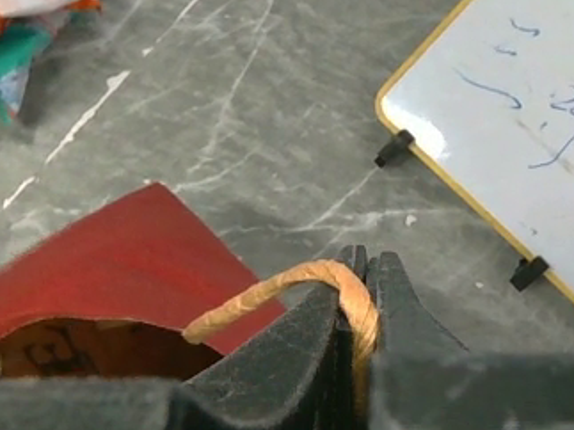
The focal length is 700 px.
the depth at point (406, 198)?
~572 millimetres
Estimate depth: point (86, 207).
~545 millimetres
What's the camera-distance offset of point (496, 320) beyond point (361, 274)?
~411 millimetres
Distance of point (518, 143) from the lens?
~532 millimetres
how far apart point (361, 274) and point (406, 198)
~449 millimetres
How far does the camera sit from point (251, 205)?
~557 millimetres
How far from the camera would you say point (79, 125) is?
~567 millimetres
